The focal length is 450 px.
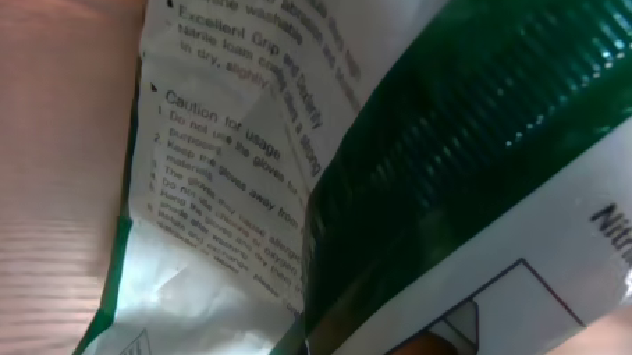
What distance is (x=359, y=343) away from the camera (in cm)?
7.6

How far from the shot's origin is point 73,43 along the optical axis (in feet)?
0.82

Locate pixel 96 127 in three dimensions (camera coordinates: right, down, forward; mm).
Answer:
(-121, -27, 259)

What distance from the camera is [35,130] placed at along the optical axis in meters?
0.25

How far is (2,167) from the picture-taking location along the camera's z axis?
0.25 meters

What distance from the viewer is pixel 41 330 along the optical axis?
265 millimetres

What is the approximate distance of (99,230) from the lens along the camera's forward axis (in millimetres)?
267

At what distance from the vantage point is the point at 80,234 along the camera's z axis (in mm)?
264

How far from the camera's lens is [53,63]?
24.9cm

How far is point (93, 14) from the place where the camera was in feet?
0.82
